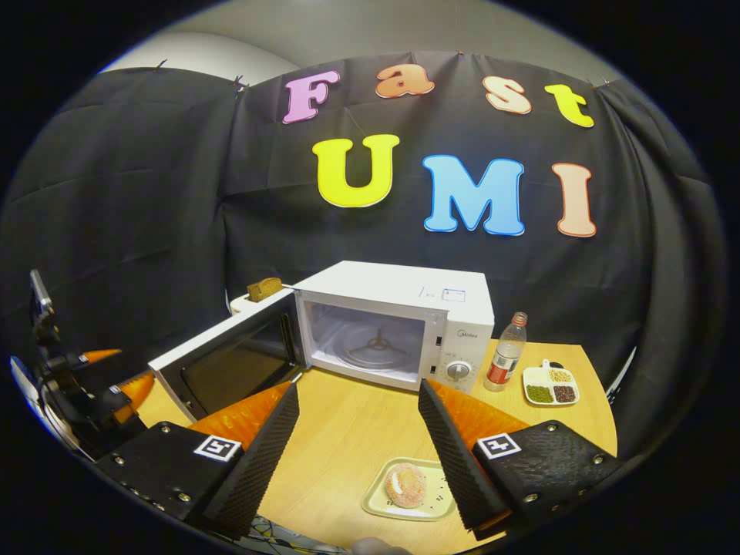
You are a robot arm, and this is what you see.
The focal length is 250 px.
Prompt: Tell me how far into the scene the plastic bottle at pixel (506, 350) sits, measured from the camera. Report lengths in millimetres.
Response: It's roughly 442 millimetres from the lens.

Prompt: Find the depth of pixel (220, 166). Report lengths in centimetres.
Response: 81.3 centimetres from the camera.

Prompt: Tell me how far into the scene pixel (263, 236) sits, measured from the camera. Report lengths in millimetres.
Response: 900 millimetres.

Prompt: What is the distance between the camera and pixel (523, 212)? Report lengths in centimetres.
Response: Approximately 68.1 centimetres.

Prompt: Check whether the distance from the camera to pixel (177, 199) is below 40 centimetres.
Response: No

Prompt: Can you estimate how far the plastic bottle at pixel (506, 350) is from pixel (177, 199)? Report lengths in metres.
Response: About 1.304 metres apart.

